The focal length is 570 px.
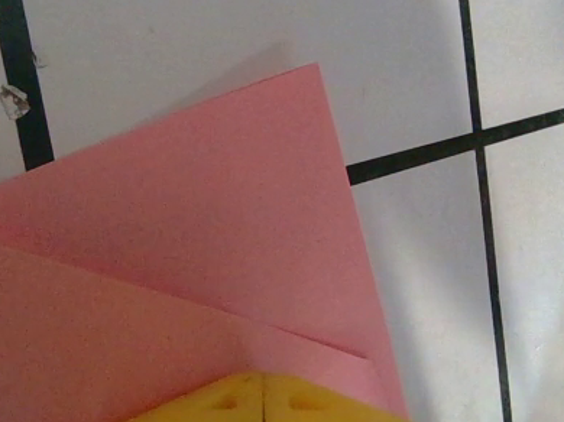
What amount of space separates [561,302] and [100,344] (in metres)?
0.135

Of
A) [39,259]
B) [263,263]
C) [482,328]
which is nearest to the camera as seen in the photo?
[39,259]

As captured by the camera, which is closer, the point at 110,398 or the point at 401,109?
the point at 110,398

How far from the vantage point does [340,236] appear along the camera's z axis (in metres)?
0.108

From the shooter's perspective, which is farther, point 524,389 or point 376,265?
point 524,389

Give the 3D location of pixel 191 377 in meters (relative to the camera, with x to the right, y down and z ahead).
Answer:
(-0.014, 0.025, 0.087)

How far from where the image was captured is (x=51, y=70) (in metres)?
0.073

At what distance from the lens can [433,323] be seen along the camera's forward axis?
0.127 meters

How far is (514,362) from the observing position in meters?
0.149

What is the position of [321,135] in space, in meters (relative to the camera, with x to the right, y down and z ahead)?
(0.007, -0.014, 0.104)

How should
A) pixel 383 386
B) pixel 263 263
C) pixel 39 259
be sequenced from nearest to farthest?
pixel 39 259
pixel 263 263
pixel 383 386

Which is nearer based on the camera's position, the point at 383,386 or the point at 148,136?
the point at 148,136

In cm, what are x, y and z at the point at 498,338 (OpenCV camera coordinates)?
(5.3, 3.1, 14.4)

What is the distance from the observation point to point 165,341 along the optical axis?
85mm

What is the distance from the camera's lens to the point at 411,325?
122mm

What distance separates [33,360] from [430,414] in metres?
0.089

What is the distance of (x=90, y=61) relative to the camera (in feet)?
0.250

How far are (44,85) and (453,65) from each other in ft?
0.297

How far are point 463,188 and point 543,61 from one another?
0.161 ft

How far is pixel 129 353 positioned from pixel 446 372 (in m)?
0.078

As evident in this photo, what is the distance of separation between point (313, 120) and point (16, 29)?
0.051m

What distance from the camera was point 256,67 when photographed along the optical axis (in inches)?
3.71

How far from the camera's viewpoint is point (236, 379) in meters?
0.088
